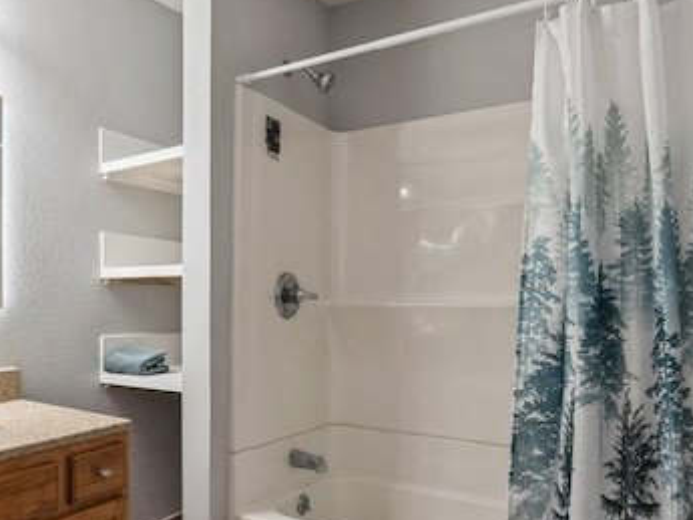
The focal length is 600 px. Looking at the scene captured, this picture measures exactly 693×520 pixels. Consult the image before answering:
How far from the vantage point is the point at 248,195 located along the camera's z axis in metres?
2.12

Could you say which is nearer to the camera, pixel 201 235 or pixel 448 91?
pixel 201 235

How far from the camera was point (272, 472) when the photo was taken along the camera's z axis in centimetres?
219

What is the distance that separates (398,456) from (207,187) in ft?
4.55

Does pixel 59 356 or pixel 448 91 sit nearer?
pixel 59 356

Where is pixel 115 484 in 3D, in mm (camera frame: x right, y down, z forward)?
(-657, 643, 1601)

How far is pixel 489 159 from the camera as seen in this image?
2.47m

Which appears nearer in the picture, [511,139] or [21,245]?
[21,245]

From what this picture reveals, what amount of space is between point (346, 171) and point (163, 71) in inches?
36.7

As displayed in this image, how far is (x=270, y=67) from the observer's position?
234 centimetres

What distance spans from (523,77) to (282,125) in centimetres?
92

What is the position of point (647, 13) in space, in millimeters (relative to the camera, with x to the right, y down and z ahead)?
(667, -560, 1556)

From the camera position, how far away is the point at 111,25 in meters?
2.34

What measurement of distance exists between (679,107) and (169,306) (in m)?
1.94

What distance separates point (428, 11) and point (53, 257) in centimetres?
183

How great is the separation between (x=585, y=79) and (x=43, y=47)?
1741 mm

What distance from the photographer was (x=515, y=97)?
2.47 meters

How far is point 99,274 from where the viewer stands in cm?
222

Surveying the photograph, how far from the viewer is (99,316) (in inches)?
87.5

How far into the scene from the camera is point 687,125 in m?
1.55

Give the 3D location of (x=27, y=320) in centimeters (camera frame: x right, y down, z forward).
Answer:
(-112, 21, 193)
